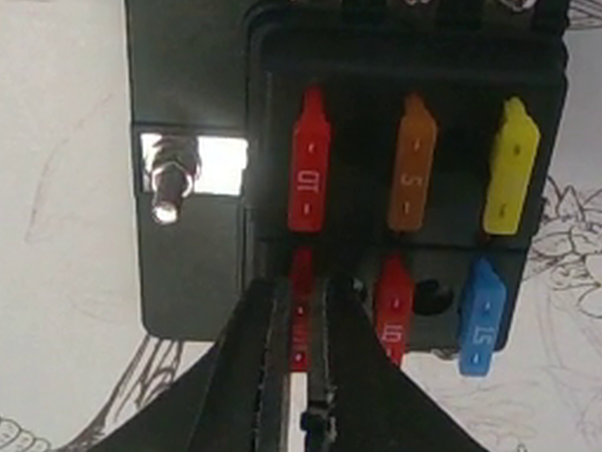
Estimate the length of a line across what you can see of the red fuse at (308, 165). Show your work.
True size ~ 2.2 cm
Edge pixels: (304, 231), (315, 86)
Size in the image = sqrt((315 - 304)**2 + (231 - 86)**2) = 145 px
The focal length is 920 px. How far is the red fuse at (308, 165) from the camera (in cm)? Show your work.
Distance from the camera = focal length * true size / size in the image = 920 * 2.2 / 145 = 14.0 cm
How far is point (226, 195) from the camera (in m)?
0.167
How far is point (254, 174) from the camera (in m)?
0.146
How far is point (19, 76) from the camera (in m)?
0.160
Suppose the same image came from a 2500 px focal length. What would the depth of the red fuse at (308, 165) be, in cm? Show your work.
Distance from the camera = focal length * true size / size in the image = 2500 * 2.2 / 145 = 37.9 cm
